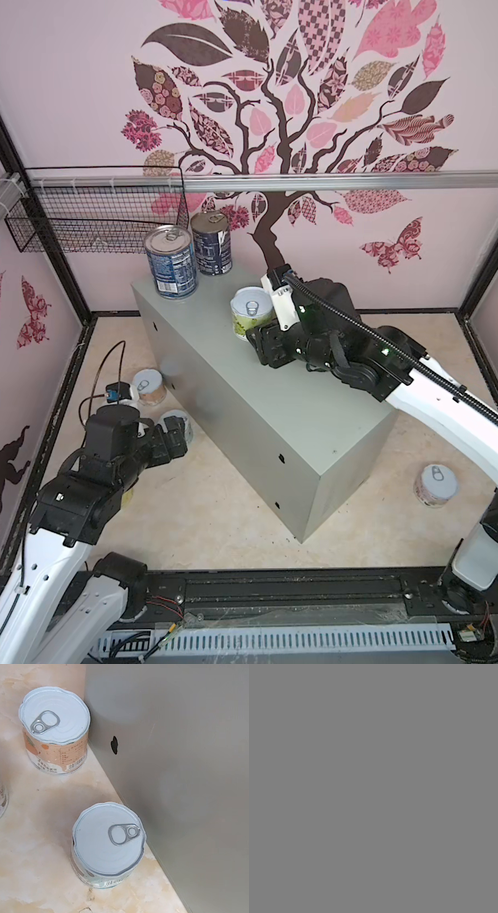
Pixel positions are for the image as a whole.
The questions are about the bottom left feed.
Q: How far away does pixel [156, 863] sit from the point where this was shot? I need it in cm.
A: It's about 33.0 cm away.
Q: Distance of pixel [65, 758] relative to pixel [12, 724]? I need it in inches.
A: Approximately 3.9 in.
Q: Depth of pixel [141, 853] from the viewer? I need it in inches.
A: Depth: 10.6 in.
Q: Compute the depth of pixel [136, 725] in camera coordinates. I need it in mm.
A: Estimated at 259 mm.
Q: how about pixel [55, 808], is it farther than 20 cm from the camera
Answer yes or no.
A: Yes.
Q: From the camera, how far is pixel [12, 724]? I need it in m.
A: That's 0.381 m.
